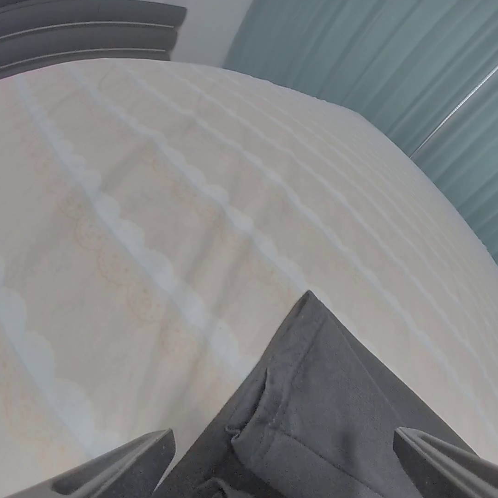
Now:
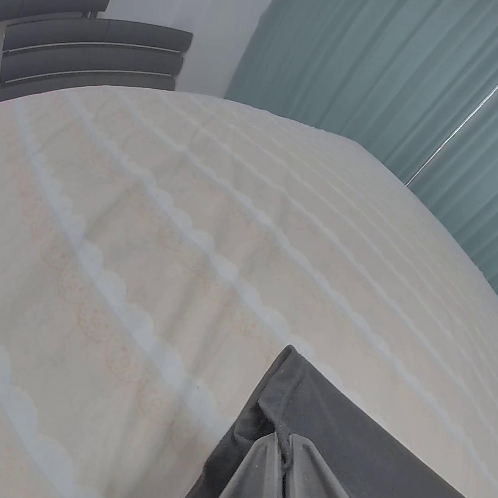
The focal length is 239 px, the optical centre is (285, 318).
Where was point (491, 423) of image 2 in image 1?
[496, 387]
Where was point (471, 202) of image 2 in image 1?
[474, 177]
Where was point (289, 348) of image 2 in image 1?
[308, 294]
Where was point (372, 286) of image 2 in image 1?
[381, 246]
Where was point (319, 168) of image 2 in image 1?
[323, 135]
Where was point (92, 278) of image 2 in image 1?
[110, 226]
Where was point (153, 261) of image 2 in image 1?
[170, 211]
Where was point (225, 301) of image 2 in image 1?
[243, 249]
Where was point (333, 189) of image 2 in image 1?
[338, 155]
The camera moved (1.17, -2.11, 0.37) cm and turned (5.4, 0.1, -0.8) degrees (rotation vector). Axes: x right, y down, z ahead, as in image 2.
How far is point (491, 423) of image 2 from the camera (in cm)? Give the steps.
Match in image 1: (496, 387)
Lens distortion: too large to triangulate
Depth by eye ≈ 27.5 cm
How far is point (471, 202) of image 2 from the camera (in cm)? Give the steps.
Match in image 1: (474, 177)
Lens distortion: too large to triangulate
Depth by eye ≈ 106.5 cm
